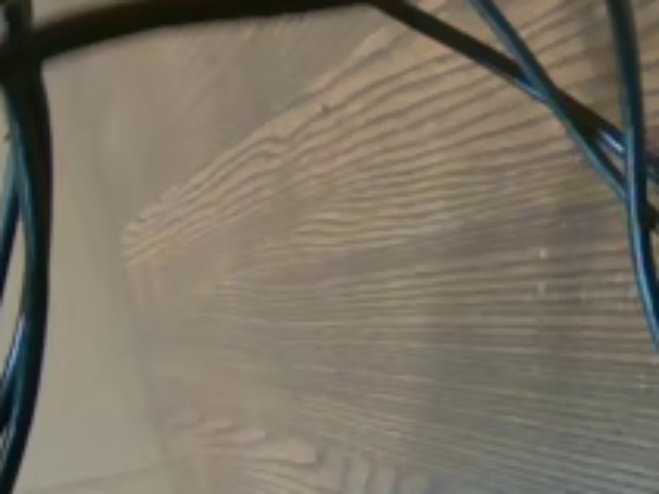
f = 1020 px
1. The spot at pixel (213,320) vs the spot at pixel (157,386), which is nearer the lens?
the spot at pixel (213,320)
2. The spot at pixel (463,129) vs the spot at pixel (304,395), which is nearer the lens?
the spot at pixel (463,129)
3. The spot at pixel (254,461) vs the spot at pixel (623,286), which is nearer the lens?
the spot at pixel (623,286)
